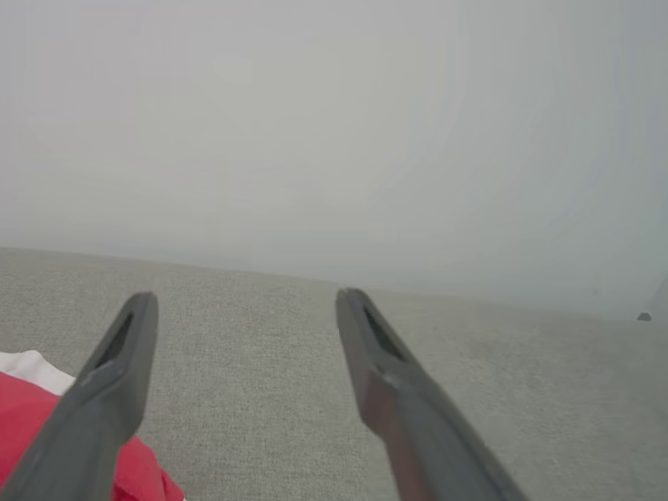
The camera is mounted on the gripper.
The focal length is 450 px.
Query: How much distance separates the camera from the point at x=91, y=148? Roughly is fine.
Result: 48 centimeters
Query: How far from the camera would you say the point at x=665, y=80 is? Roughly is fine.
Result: 60 centimeters
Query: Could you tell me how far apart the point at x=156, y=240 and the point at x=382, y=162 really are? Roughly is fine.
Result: 30 centimeters
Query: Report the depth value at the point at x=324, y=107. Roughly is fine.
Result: 52 centimeters
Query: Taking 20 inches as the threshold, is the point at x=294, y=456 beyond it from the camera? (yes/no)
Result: no
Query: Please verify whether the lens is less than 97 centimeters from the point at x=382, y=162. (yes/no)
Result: yes
